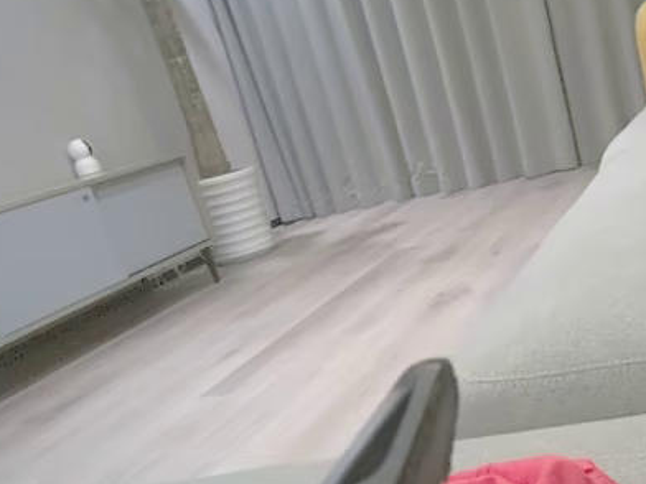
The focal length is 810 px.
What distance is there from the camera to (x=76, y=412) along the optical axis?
2.305 meters

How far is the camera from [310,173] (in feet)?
14.770

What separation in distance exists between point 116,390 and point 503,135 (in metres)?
2.301

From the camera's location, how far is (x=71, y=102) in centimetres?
357.7

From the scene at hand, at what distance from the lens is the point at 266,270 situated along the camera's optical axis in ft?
11.315

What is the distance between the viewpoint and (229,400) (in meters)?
1.987

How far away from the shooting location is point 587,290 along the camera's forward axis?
76.1 centimetres

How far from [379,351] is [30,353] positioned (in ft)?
5.264

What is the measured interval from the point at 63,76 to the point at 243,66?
3.604ft

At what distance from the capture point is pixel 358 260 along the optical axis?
312.7cm

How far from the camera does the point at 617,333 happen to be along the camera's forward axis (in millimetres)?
673

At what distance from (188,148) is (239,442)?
247.4 cm

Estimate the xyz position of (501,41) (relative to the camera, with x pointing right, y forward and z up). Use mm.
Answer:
(816, 3865, 950)

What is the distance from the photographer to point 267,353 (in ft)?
7.485

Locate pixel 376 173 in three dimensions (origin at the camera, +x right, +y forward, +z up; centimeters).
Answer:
(27.3, 434.5, 35.0)

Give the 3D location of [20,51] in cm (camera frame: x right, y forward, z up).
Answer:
(-100.7, 342.2, 65.7)
